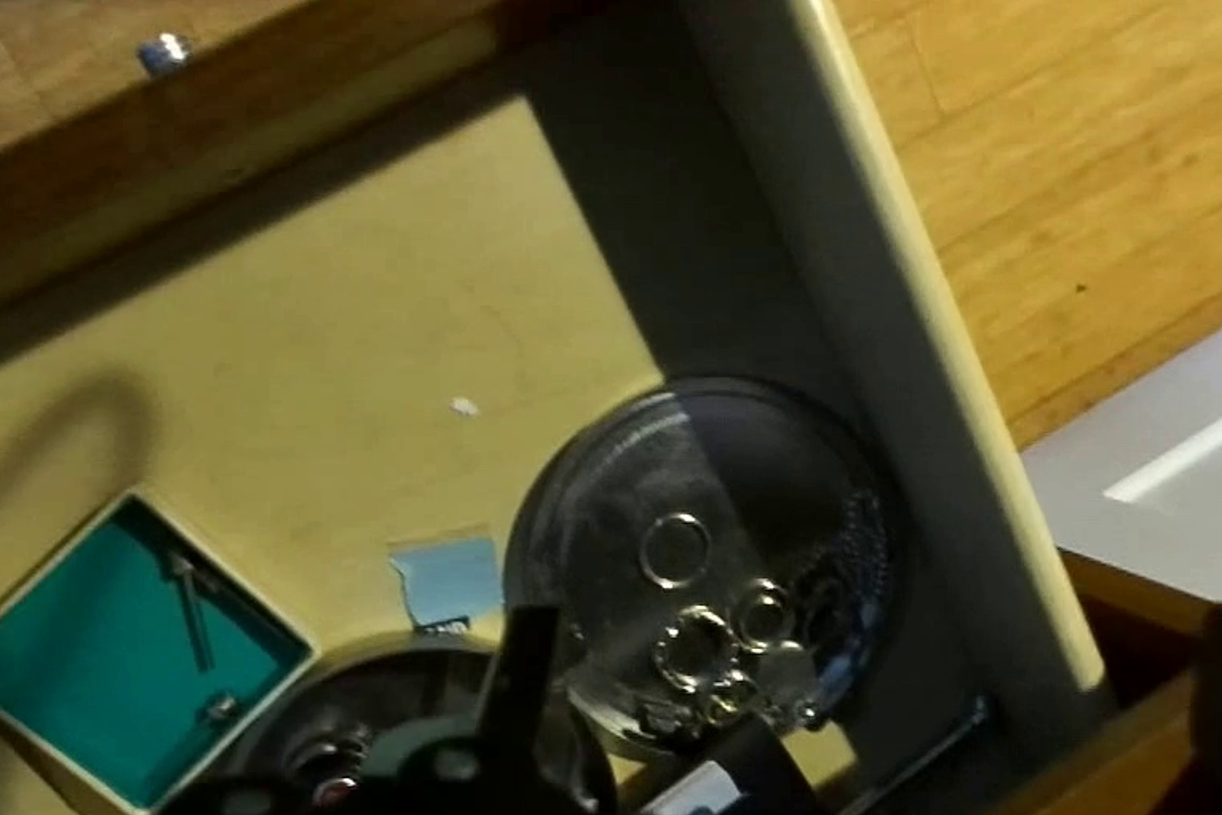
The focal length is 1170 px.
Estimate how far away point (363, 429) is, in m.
0.352
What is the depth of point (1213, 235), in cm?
160.0
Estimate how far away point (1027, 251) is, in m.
1.530
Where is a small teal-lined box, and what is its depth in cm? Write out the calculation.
Position in the image: (82, 663)
Edge pixels: (32, 573), (223, 746)
Apparent size = sqrt((223 - 32)^2 + (746 - 573)^2) = 258 px
Real size: about 7.2 cm
Distance = focal length * real size / apparent size = 1170 * 7.2 / 258 = 32.7 cm
